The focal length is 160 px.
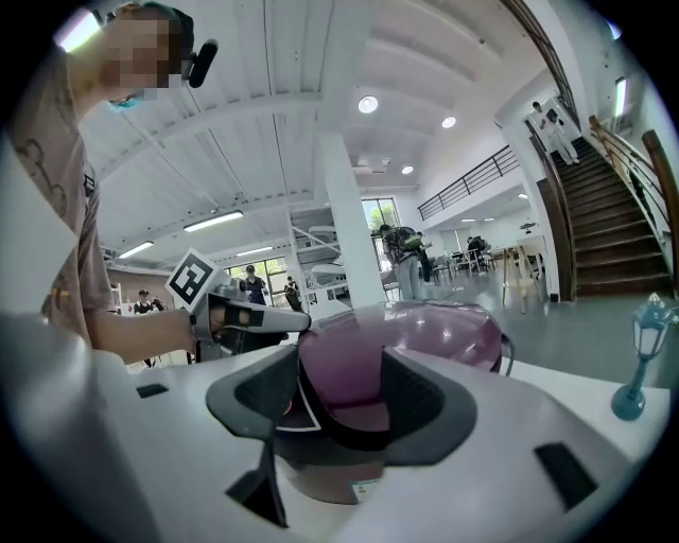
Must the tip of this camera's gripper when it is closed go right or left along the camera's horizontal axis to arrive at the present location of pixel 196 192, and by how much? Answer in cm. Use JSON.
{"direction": "left", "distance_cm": 199.4}

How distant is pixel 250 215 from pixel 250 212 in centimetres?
51.5

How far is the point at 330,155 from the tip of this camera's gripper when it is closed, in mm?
1814

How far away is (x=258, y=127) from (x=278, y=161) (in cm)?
66.6

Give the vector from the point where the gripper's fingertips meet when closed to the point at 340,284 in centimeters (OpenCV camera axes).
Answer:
(1.6, 10.8, 149.2)

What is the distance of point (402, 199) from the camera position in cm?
751.1

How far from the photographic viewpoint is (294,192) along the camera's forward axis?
296.6 centimetres

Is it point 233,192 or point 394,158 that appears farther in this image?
point 394,158

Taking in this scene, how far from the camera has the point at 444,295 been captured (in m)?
3.004

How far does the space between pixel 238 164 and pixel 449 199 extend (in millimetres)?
7533

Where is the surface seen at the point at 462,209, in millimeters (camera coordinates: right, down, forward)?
(4979, -2404, 5359)

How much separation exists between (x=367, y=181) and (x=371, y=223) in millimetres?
1944

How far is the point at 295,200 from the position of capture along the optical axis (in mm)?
3053

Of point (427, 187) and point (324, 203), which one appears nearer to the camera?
point (324, 203)

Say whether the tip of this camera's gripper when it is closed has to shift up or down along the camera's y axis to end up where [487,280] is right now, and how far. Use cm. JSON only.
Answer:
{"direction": "down", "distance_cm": 22.1}

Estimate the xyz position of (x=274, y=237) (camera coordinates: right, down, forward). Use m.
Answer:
(-2.110, -1.032, 4.962)

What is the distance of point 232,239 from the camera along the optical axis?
4.316m

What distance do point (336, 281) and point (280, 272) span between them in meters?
5.448

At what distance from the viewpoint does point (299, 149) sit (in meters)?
1.896

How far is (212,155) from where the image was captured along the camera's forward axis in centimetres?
147.7

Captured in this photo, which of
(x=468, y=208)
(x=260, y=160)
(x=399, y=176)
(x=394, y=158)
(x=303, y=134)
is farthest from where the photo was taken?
(x=399, y=176)

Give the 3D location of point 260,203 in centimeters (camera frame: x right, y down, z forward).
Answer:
(-157.6, -131.7, 290.2)

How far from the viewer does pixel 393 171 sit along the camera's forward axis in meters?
6.705

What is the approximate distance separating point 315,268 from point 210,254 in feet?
16.963

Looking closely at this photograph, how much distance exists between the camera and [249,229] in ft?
13.442

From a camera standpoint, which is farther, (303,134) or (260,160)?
(260,160)

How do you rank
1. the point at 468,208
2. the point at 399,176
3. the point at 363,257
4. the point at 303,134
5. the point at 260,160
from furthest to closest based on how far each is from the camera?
the point at 399,176, the point at 468,208, the point at 260,160, the point at 303,134, the point at 363,257
